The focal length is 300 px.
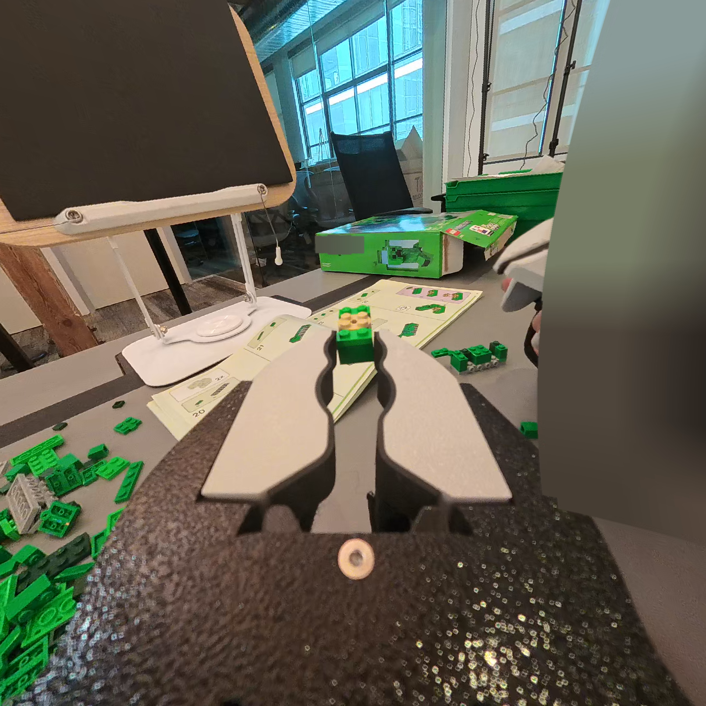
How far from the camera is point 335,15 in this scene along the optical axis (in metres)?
3.90

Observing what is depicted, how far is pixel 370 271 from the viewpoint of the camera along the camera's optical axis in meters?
0.56

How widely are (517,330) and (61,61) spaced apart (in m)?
0.50

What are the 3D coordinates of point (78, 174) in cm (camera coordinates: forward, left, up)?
(27.1, 25.2, 16.3)

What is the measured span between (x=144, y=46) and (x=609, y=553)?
499mm

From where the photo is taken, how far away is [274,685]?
38 millimetres

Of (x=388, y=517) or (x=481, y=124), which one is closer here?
(x=388, y=517)

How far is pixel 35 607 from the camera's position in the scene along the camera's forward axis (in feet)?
0.47

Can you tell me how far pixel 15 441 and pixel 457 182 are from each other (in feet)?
2.56

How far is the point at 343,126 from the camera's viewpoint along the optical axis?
4.96 meters

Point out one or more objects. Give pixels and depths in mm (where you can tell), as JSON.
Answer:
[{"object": "single green brick", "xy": [529, 428]}, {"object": "small green partial build", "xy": [473, 355], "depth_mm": 267}, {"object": "open instruction booklet", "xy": [401, 317], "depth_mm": 386}, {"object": "white stand", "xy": [198, 340], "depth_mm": 387}, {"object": "green set box", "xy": [385, 248], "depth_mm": 522}]

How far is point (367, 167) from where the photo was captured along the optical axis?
1.33 m

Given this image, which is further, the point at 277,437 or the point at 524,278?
the point at 524,278

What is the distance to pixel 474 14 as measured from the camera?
3.21 meters

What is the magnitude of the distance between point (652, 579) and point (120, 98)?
523mm

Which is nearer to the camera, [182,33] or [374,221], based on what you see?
[182,33]

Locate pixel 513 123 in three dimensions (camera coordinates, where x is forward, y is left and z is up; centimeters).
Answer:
(352.7, -191.6, 273.4)

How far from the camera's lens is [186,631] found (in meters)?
0.04
